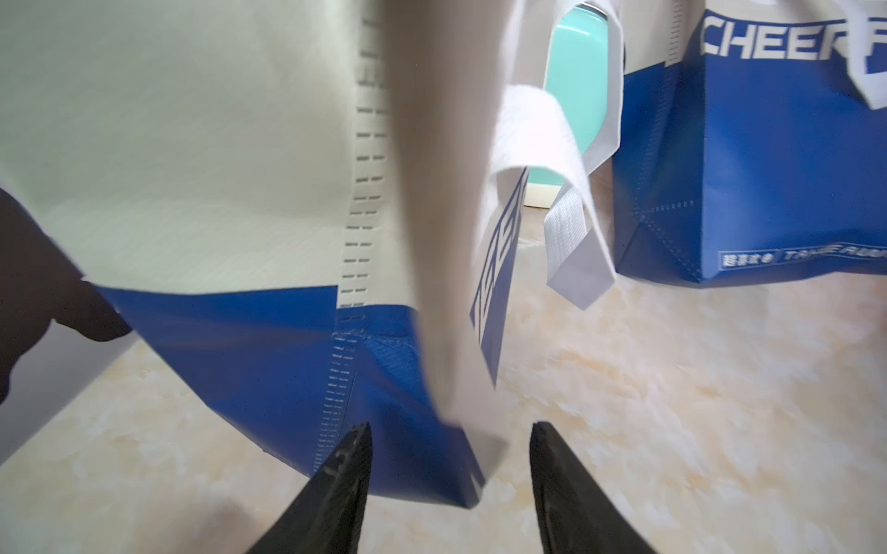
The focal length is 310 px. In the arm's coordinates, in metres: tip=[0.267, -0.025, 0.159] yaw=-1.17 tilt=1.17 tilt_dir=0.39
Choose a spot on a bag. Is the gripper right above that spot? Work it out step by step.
Bag: at (750, 160)
Going straight down, the gripper lands at: (437, 498)
Offset right in the image ≈ 0.212 m
Offset up in the image ≈ 0.170 m
Image right, in the arm's axes = (cos(yaw), sin(yaw)) = (cos(-1.17), sin(-1.17)) = (0.390, -0.921)
Image up, in the arm's axes = (-sin(yaw), cos(yaw)) = (0.921, 0.390)
Move = offset right × image right + offset up × image up = 0.212 × (0.390, -0.921) + 0.170 × (0.921, 0.390) = (0.239, -0.129) m
New position = tip + move = (0.267, -0.025) + (0.239, -0.129) = (0.506, -0.154) m
Length of the move = √(0.239² + (-0.129)²) = 0.272 m
Lined up (within 0.02 m)? 0.272 ≥ 0.02, so no
